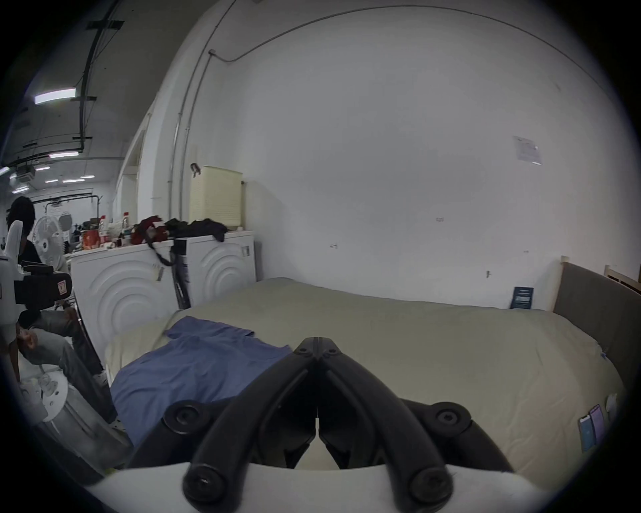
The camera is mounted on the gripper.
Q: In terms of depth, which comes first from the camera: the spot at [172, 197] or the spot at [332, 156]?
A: the spot at [332, 156]
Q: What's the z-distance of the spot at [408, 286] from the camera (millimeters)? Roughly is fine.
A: roughly 1040 millimeters
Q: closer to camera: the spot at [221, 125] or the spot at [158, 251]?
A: the spot at [158, 251]
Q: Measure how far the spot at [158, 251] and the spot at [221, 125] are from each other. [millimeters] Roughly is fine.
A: roughly 1659 millimeters
